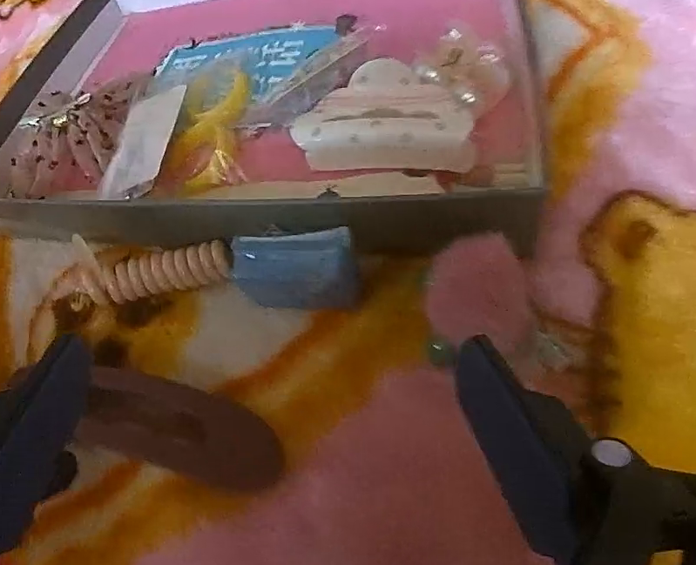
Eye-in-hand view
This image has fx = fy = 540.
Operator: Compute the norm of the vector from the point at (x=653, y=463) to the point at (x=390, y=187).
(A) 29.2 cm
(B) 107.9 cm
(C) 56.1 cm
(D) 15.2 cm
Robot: D
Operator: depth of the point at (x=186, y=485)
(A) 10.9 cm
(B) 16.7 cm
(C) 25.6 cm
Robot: B
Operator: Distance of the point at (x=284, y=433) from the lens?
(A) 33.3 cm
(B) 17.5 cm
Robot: B
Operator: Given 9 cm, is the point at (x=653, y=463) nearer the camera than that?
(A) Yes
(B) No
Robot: B
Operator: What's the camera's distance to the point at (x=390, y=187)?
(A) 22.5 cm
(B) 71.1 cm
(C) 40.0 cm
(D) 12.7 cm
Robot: A
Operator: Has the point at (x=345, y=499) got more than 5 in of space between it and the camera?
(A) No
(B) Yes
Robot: B
